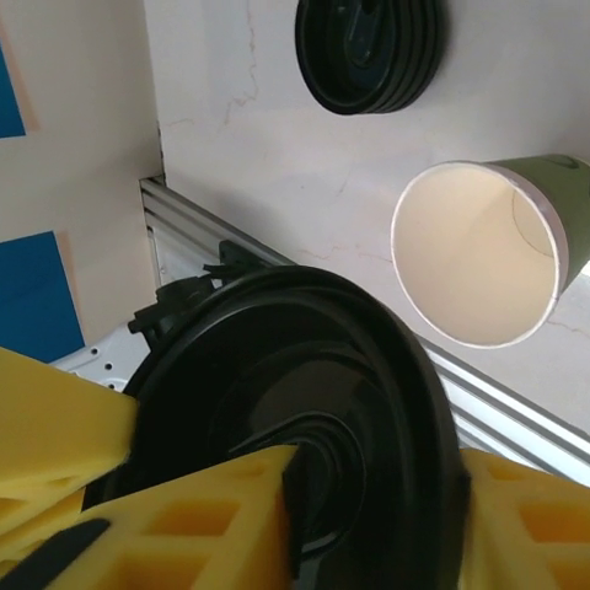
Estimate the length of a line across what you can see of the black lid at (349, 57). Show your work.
Physical size ≈ 9.3 cm
Endpoints: (298, 57), (440, 57)
Size in the image = 440 - 298 = 142 px
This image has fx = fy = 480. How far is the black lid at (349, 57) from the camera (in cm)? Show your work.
Distance from the camera = focal length * physical size / size in the image = 480 * 9.3 / 142 = 31.4 cm
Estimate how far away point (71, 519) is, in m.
0.123
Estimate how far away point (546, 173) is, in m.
0.219
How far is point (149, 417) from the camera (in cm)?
12.8
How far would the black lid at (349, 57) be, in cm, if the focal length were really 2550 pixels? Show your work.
Distance from the camera = focal length * physical size / size in the image = 2550 * 9.3 / 142 = 167.0 cm
